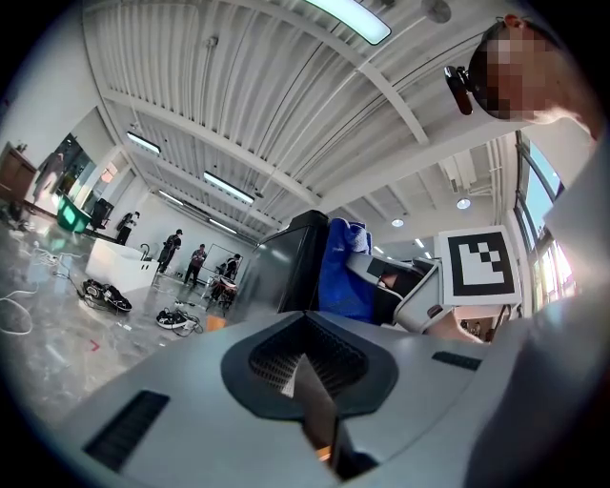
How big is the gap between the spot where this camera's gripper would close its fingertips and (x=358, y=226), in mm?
148

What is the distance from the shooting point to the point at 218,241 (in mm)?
4648

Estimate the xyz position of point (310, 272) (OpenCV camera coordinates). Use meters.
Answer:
(0.010, 0.043, 0.198)

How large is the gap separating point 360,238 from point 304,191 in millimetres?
2570

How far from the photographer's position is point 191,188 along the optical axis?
146.62 inches

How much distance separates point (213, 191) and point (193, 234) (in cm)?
203.6

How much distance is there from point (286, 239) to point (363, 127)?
184.9cm

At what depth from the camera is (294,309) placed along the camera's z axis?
0.178 metres

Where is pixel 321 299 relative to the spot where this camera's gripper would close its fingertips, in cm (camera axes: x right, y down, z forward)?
(1.8, 2.8, 8.1)

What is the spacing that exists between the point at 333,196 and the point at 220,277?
3.349 metres

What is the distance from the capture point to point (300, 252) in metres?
0.204

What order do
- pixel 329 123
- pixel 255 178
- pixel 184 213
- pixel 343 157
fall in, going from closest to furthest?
pixel 329 123
pixel 343 157
pixel 255 178
pixel 184 213

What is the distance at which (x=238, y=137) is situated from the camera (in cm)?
191.3

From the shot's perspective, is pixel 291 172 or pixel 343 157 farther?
pixel 291 172

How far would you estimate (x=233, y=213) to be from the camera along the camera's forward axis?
176.49 inches

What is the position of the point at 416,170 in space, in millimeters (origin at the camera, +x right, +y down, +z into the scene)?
(1282, -810, 1294)

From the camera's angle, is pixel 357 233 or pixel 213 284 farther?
pixel 213 284

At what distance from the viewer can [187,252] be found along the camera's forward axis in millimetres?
4256

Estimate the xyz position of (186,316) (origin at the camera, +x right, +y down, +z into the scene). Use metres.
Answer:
(-1.816, 1.181, 1.729)

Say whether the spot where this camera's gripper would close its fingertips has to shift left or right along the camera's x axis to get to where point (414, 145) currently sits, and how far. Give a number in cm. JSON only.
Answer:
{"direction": "right", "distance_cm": 124.9}

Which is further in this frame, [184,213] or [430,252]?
[430,252]

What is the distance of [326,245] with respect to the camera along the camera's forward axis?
0.698 ft

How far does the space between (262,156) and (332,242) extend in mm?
2559

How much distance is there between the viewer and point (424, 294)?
0.095m

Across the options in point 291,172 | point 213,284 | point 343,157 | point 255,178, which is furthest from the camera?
point 213,284

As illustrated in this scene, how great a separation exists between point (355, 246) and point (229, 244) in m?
5.249

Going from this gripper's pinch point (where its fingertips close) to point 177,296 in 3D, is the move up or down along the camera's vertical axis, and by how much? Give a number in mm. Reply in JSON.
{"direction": "down", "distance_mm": 1260}
